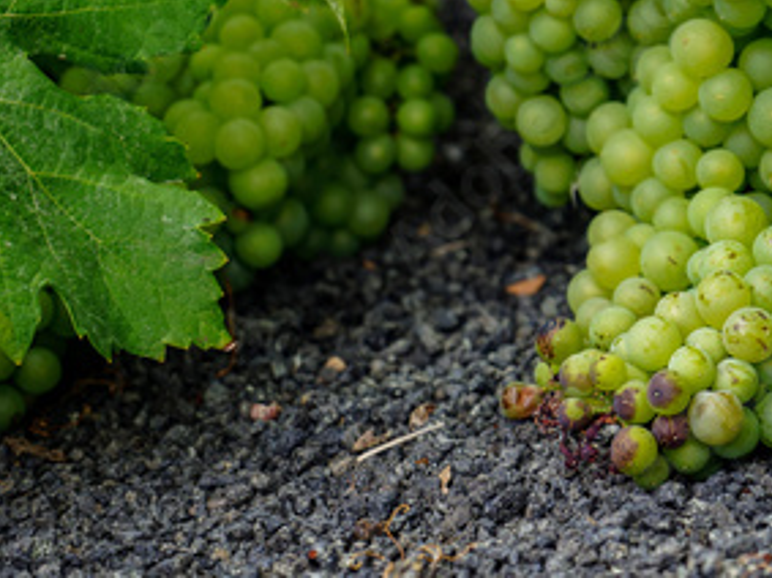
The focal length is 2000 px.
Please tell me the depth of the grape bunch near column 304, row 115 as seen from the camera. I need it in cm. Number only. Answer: 66.0
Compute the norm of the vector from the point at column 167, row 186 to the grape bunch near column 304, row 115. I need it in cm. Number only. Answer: 8.1
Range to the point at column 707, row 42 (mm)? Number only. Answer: 594
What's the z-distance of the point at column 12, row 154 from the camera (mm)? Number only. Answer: 584
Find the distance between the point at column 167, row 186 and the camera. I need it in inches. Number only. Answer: 23.1
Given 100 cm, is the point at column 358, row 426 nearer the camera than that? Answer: yes
